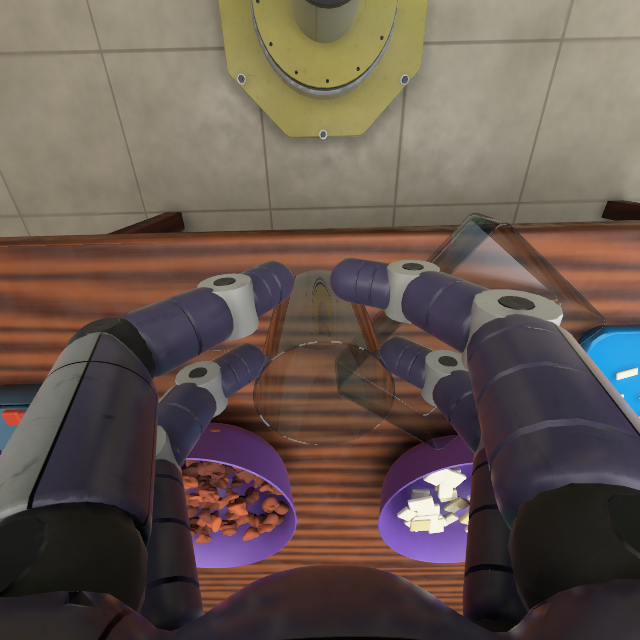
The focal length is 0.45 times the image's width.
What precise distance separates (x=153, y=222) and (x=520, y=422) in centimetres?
106.4

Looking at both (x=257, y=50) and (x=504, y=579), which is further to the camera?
(x=257, y=50)

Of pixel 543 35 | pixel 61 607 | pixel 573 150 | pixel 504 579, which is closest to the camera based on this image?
pixel 61 607

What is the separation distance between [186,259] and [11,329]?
31.0 centimetres

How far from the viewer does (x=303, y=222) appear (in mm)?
1129

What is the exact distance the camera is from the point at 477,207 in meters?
1.114

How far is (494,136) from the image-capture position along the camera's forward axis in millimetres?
1010

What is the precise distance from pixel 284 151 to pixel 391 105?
0.367 metres

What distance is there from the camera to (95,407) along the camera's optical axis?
73 mm

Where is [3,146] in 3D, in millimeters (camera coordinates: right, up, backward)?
(-1036, 568, -1002)

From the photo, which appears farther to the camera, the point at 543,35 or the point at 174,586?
the point at 543,35

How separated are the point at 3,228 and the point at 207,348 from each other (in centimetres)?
152.5

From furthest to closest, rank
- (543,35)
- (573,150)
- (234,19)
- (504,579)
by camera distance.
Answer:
(573,150)
(543,35)
(234,19)
(504,579)

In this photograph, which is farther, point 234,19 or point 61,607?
point 234,19

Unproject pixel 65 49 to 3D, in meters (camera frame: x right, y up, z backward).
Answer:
(-0.740, 0.787, -0.891)

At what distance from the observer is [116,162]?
1029 mm

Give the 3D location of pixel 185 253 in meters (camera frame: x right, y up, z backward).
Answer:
(-0.185, 0.091, -0.420)

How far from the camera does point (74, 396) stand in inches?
2.93

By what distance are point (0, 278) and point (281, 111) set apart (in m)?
0.831

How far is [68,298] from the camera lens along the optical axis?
17.67 inches

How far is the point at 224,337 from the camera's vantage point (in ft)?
0.464

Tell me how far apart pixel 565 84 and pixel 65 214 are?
1720mm

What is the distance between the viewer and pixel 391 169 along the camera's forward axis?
3.449 feet
